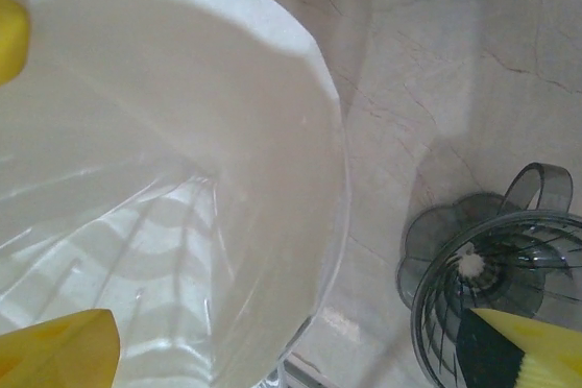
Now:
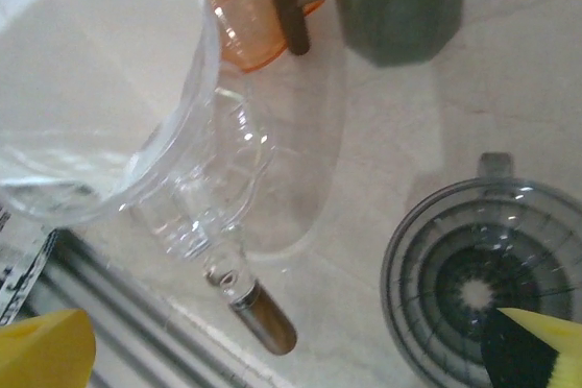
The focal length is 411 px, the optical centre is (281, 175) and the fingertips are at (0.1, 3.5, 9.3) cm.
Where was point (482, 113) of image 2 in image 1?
[521, 72]
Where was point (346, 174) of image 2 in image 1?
[357, 126]
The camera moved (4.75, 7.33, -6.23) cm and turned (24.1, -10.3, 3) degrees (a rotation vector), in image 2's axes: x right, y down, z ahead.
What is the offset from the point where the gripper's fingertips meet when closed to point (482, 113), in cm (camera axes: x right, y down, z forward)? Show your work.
In image 1: (521, 72)
Lens distortion: small
Without the rotation = (521, 72) rotated by (-24.1, 10.3, -3) degrees = (624, 230)
Shift in x = 624 − 482 = 142 px
Pixels from centre = 624 − 281 = 343 px
Depth = (focal length × move right − pixels from centre × move ahead) / shift = (411 × 4.75 − 343 × (-6.23)) / 142 = (1952.25 − (-2136.89)) / 142 = 4089.14 / 142 = 28.8 cm
Right of the camera = (x − centre x) × depth / focal length = (482 − 281) × 28.8 / 411 = 14.1 cm
Down from the camera = (y − centre y) × depth / focal length = (113 − 175) × 28.8 / 411 = -4.3 cm
Offset = (right, down, depth) − fingertips = (14.1, -4.3, 28.8) − (0.1, 3.5, 9.3) = (14.0, -7.8, 19.5) cm
Between the fingers? no
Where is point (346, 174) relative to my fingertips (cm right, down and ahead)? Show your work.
In image 1: (357, 126)
Lens distortion: small
Without the rotation = (357, 126) rotated by (-24.1, 10.3, -3) degrees = (445, 299)
Shift in y = 299 − 174 = 125 px
Pixels from centre = 299 − 175 = 124 px
Depth = (focal length × move down − pixels from centre × move ahead) / shift = (411 × 7.33 − 124 × (-6.23)) / 125 = (3012.63 − (-772.52)) / 125 = 3785.15 / 125 = 30.3 cm
Right of the camera = (x − centre x) × depth / focal length = (346 − 281) × 30.3 / 411 = 4.8 cm
Down from the camera = (y − centre y) × depth / focal length = (174 − 175) × 30.3 / 411 = -0.1 cm
Offset = (right, down, depth) − fingertips = (4.8, -0.1, 30.3) − (0.1, 3.5, 9.3) = (4.7, -3.6, 21.0) cm
Between the fingers? no
